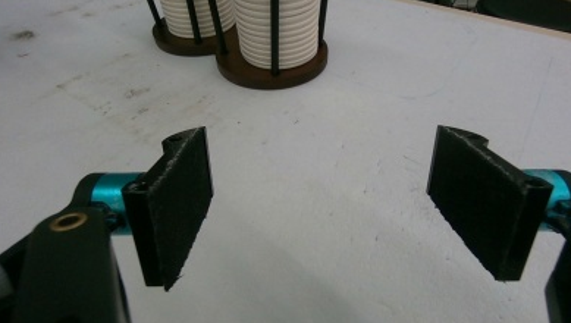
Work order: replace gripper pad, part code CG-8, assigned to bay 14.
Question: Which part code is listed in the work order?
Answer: The part code listed is CG-8.

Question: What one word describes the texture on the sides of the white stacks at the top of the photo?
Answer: Ridged

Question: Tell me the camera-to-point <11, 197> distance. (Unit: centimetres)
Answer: 20.5 centimeters

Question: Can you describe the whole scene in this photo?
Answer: A gripper with two black jaws and blue-green fittings is held open above a pale, scuffed surface. Beyond it, two white stacks stand on dark brown bases with thin black upright rods around them.

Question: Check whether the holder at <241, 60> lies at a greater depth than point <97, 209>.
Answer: yep

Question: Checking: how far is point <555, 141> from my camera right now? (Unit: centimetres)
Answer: 22.0 centimeters

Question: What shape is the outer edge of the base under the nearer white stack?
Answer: The base has a rounded, circular edge.

